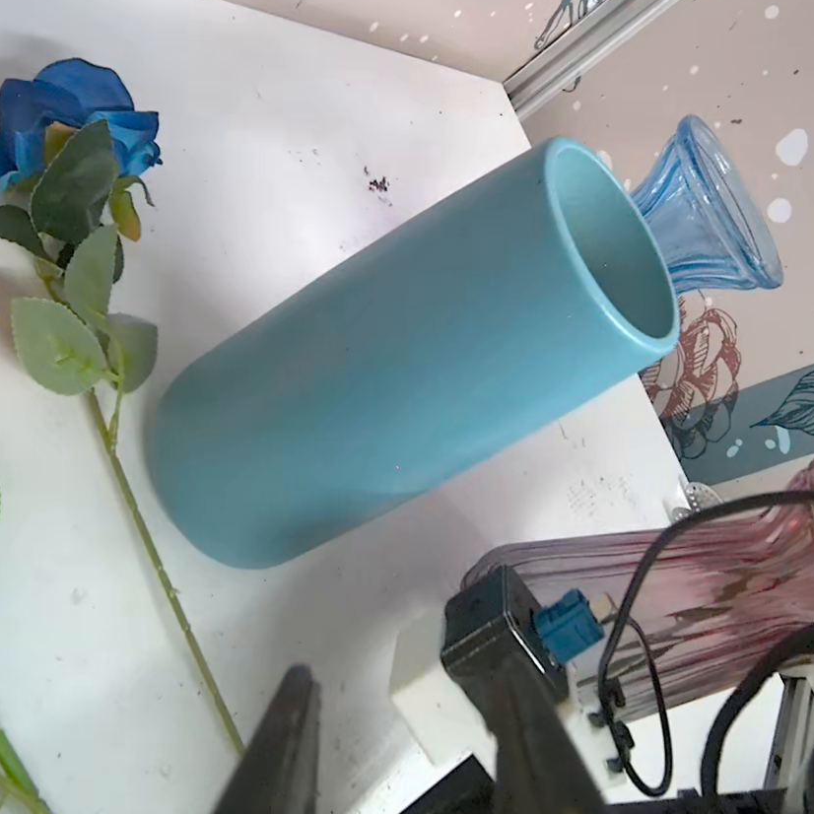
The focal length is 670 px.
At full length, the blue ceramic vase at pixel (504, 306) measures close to 219 mm.
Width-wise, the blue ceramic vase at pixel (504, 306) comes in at 78 mm.
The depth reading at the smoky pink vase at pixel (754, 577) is 298 mm.
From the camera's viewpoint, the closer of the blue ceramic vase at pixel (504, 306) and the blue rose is the blue ceramic vase.
